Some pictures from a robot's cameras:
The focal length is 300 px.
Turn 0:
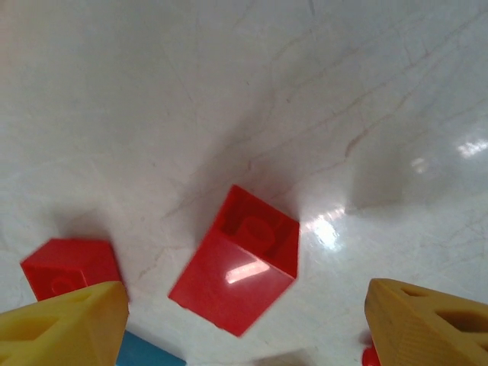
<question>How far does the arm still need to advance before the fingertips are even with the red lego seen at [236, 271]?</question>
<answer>0.8 centimetres.</answer>
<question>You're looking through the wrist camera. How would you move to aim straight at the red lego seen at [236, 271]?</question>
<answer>Left 0.3 centimetres and up 0.3 centimetres.</answer>
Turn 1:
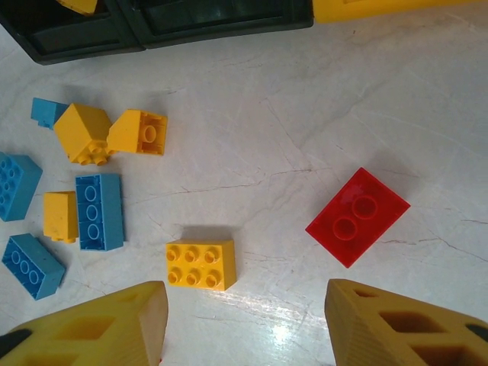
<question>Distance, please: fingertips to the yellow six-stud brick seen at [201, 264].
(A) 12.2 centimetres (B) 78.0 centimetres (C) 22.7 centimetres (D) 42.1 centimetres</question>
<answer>(A) 12.2 centimetres</answer>
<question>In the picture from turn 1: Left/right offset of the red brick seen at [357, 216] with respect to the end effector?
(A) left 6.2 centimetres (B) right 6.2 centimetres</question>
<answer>(B) right 6.2 centimetres</answer>
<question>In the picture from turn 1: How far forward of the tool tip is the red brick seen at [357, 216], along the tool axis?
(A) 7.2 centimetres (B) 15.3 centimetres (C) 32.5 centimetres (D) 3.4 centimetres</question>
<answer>(A) 7.2 centimetres</answer>
